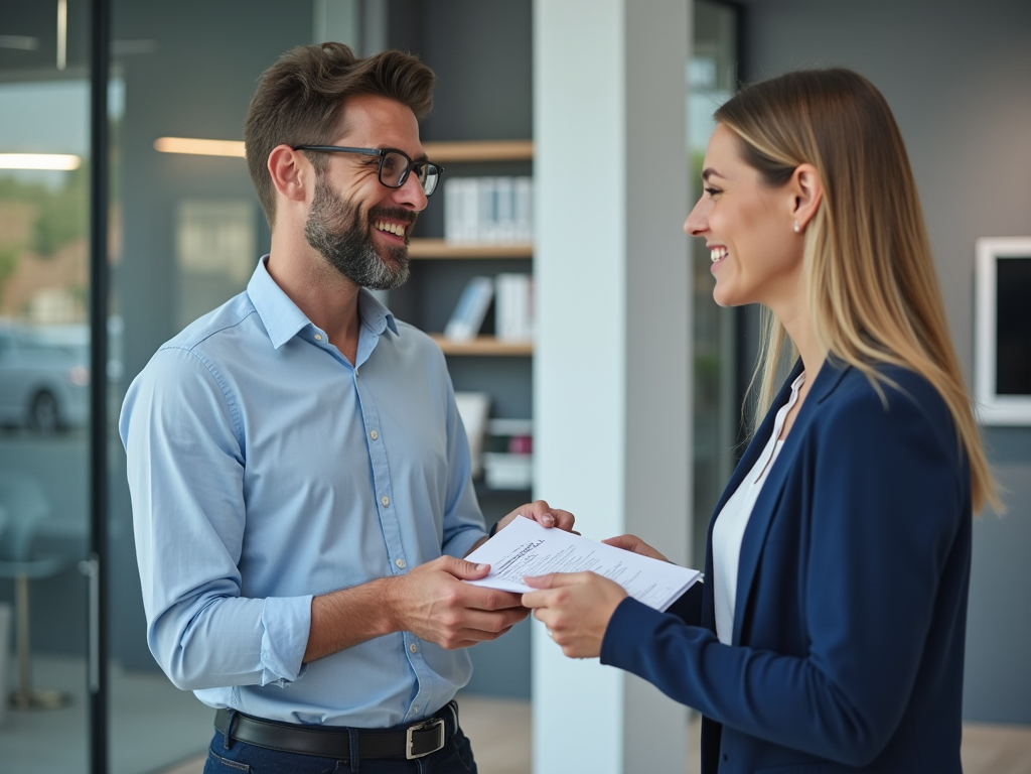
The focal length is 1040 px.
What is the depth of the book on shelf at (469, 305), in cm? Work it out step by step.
Edge pixels: (488, 277), (455, 341)
Real span ≈ 34.4 cm
Span in pixels = √((488 − 455)² + (341 − 277)²) = 72 px
Depth = focal length × real span / span in pixels = 1040 × 34.4 / 72 = 496.9 cm
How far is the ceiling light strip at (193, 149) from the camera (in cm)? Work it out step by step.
Edge pixels: (153, 144), (245, 149)
Real span ≈ 36.1 cm
Span in pixels = √((245 − 153)² + (149 − 144)²) = 92 px
Depth = focal length × real span / span in pixels = 1040 × 36.1 / 92 = 408.1 cm
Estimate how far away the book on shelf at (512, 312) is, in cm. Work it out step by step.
Edge pixels: (514, 273), (514, 341)
Real span ≈ 32.4 cm
Span in pixels = 341 − 273 = 68 px
Depth = focal length × real span / span in pixels = 1040 × 32.4 / 68 = 495.5 cm
